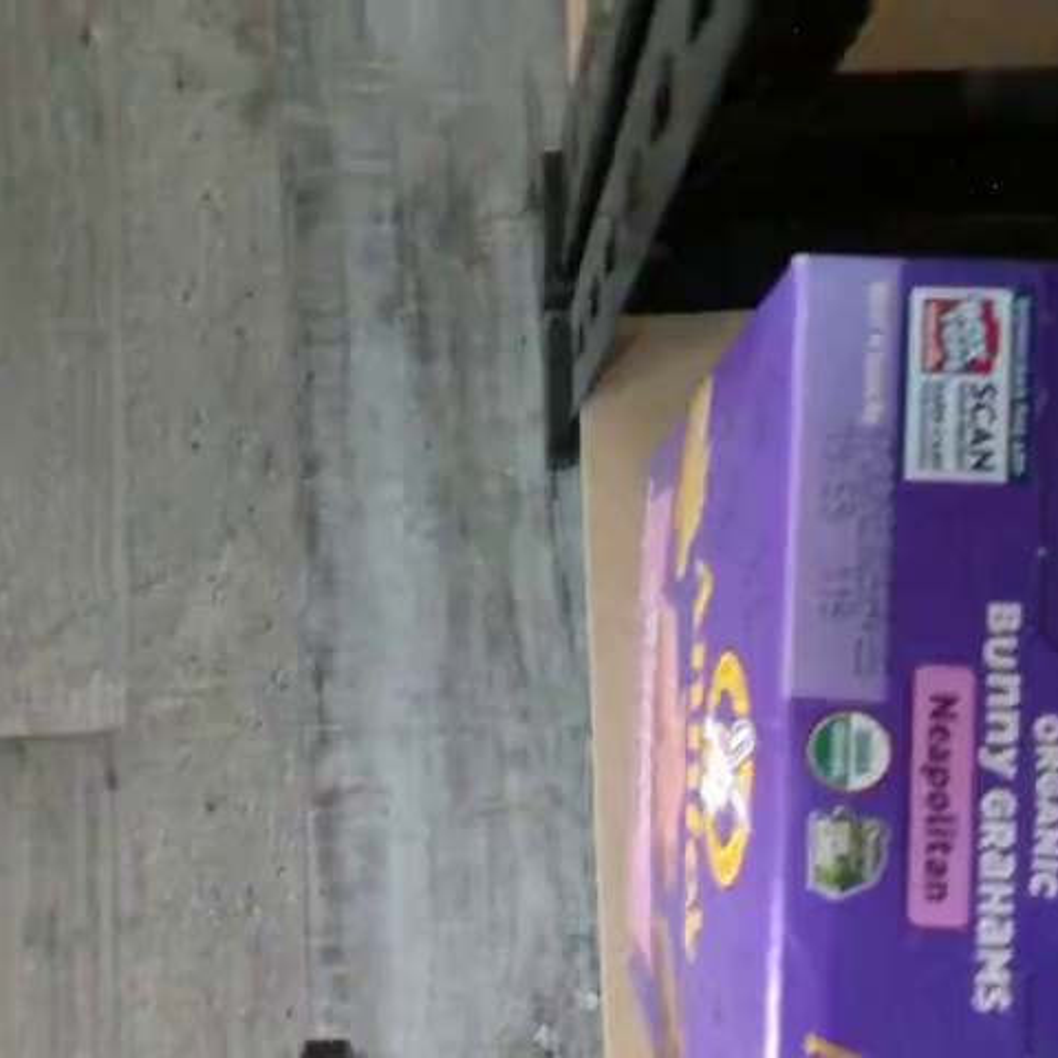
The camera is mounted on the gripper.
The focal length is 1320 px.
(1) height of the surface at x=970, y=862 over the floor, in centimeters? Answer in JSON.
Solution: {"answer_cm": 27.6}
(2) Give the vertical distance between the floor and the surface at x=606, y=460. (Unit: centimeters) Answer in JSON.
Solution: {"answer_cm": 7.5}
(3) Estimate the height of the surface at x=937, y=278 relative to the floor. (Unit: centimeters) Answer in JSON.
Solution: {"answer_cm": 27.6}
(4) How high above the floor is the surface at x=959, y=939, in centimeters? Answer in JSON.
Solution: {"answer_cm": 27.5}
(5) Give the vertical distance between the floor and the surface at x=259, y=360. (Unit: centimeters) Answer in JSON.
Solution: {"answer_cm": 0.0}
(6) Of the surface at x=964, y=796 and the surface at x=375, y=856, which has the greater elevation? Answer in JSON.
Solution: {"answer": "surface at x=964, y=796"}
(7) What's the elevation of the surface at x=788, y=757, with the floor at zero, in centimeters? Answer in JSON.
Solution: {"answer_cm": 27.3}
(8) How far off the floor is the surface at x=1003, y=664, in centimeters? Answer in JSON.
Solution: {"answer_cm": 27.6}
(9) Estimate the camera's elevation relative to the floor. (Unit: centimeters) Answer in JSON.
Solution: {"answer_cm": 44.1}
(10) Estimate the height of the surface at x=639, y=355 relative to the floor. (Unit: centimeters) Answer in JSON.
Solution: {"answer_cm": 7.7}
